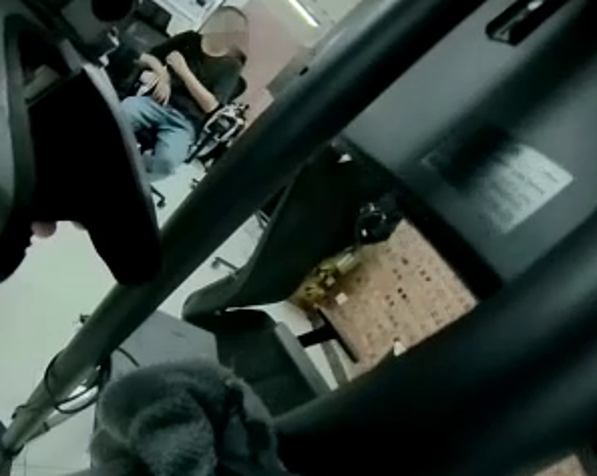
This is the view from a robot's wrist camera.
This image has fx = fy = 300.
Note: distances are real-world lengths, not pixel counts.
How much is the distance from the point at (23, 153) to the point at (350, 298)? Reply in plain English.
It's about 318.6 cm.
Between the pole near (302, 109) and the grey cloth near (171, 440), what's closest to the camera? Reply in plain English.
It looks like the grey cloth is nearer.
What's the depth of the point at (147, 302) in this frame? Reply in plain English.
Maybe 26.8 cm.
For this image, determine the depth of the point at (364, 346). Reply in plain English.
About 273.2 cm.
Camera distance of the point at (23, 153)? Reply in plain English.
4.8 cm from the camera.
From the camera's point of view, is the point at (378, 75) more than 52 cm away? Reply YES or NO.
NO.
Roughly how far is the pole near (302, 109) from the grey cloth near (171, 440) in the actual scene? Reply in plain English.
Approximately 22.5 cm.
